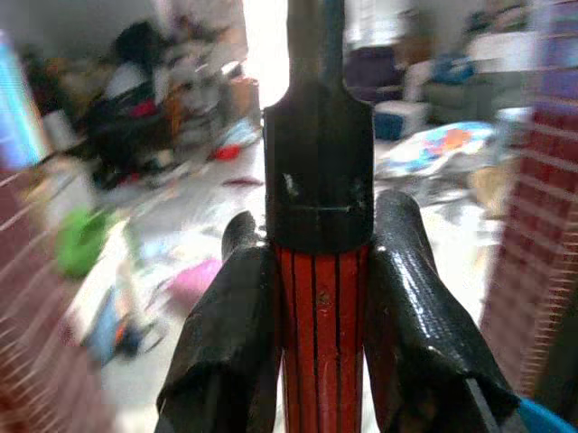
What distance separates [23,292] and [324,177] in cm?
57.0

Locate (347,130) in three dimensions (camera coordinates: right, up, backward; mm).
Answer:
(10, 16, -65)

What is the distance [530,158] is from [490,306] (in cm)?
34.1

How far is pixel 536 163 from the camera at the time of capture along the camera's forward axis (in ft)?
2.050

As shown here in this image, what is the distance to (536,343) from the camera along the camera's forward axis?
2.270 ft

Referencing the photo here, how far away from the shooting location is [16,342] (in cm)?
46.7

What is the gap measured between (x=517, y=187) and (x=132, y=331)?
1073 mm

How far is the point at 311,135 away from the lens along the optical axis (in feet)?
0.215

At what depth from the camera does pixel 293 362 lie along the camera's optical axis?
8.5 cm

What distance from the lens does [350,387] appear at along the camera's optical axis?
0.086 m

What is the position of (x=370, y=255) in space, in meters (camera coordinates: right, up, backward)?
(0.016, -0.008, -0.074)

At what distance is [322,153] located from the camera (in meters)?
0.066

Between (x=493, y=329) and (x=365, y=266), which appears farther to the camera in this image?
(x=493, y=329)

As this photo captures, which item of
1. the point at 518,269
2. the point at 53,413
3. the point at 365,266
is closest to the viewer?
the point at 365,266

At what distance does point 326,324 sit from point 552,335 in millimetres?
792

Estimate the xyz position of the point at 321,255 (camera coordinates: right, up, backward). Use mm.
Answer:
(6, -7, -72)

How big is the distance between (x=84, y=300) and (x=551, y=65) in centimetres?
95.6

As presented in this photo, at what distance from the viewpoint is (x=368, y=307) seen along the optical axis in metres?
0.075

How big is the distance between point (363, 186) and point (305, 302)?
0.027 m

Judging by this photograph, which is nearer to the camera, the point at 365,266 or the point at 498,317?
the point at 365,266

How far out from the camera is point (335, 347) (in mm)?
81

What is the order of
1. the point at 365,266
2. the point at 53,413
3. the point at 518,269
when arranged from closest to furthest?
the point at 365,266 → the point at 53,413 → the point at 518,269

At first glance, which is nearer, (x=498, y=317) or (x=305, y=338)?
(x=305, y=338)
